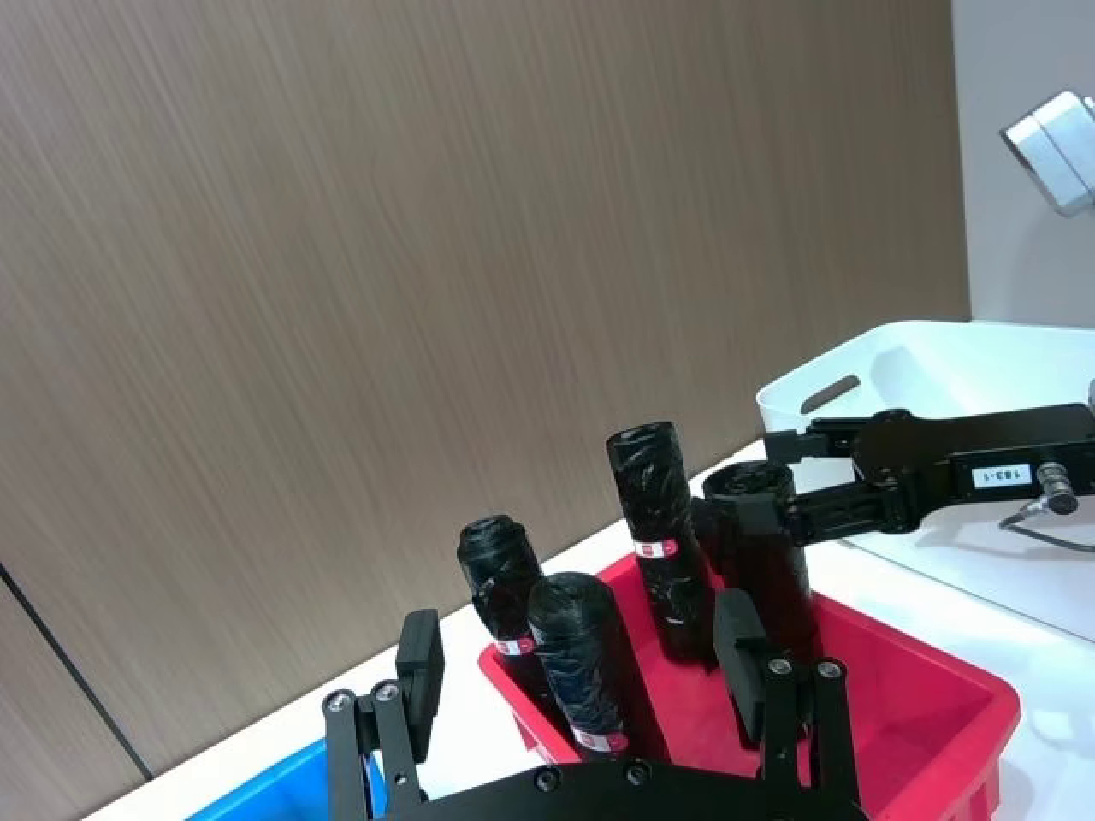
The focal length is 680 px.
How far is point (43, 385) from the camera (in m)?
0.440
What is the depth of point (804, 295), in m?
0.728
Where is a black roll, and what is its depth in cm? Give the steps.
Location: (584, 645)
Edge pixels: (553, 688), (635, 658)
Span in pixels = √((635 − 553)² + (688 − 658)²) = 87 px
Actual span ≈ 4.0 cm
Depth = focal length × actual span / span in pixels = 680 × 4.0 / 87 = 31.3 cm
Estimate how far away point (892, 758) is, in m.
0.351
